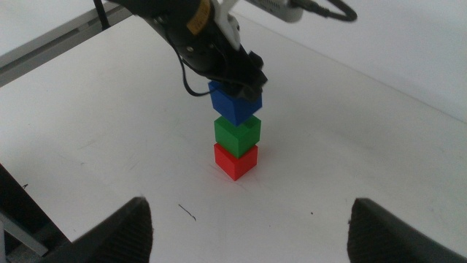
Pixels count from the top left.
Gripper fingertips — closer to the solid red block @ 236,166 or the blue cube @ 236,109?
=> the blue cube
gripper pushed 0.48 m where it points... still short of the green cube @ 237,138? (yes/no)
=> no
